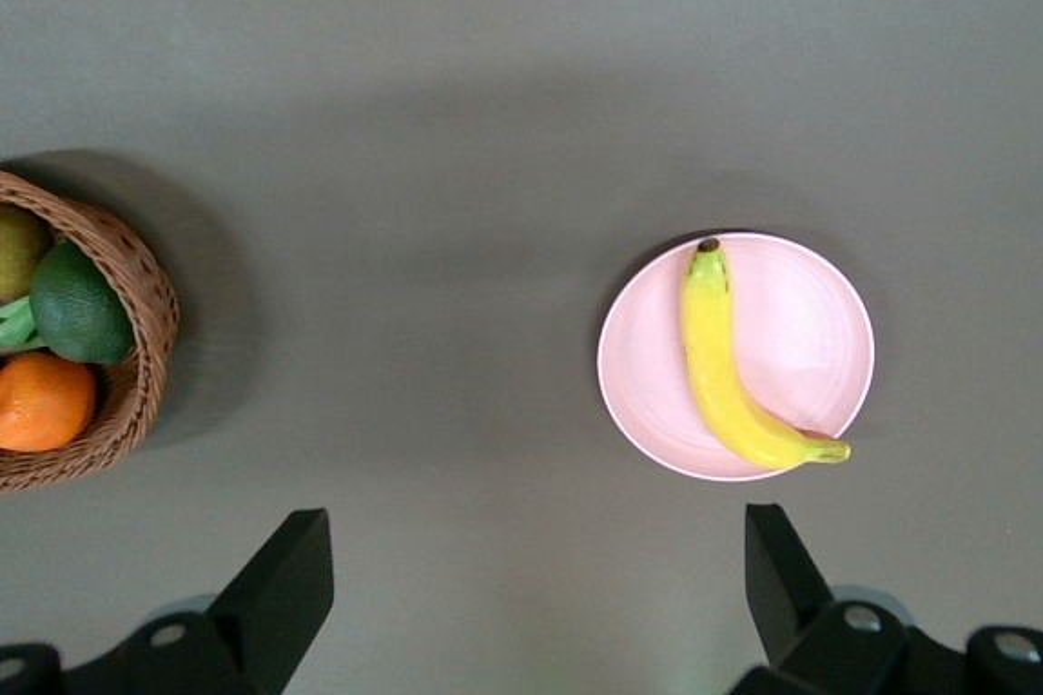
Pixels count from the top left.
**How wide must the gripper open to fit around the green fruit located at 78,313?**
5.8 cm.

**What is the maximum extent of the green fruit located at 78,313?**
8.5 cm.

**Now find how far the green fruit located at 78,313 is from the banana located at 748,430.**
48.1 cm.

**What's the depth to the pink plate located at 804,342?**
52.4 cm.

